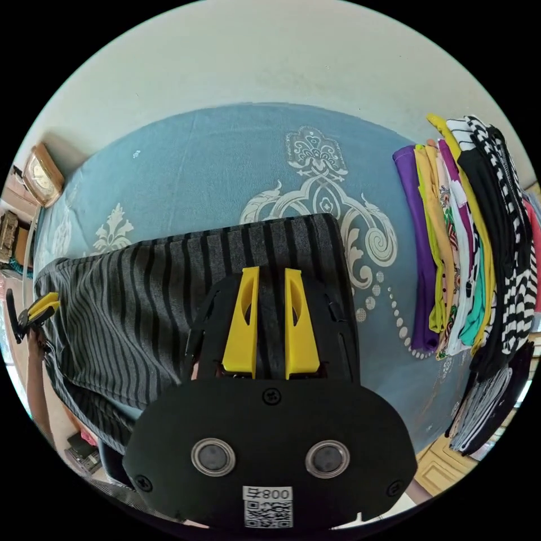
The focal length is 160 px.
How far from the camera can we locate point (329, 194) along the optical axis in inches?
8.84

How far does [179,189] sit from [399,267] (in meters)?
0.40

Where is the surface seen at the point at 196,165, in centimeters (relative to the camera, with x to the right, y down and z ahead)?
(-13.8, -19.7, 22.3)

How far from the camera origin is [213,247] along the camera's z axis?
0.638 ft

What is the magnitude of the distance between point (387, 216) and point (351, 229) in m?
0.09

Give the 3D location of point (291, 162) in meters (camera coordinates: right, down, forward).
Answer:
(0.030, -0.193, 0.228)

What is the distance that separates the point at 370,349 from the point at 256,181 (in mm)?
317

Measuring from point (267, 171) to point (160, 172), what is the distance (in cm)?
21.1

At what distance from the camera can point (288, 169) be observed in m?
0.23

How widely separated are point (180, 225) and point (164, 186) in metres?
0.10

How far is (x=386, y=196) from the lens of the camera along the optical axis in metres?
0.23

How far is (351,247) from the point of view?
21.8 cm

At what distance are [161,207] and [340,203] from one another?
299 mm

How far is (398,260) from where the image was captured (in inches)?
8.59

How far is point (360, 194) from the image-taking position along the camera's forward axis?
227 mm

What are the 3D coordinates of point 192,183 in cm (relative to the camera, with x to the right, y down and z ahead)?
(-13.6, -15.4, 22.0)

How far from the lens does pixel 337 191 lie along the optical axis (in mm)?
226

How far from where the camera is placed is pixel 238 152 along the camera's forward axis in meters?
0.23
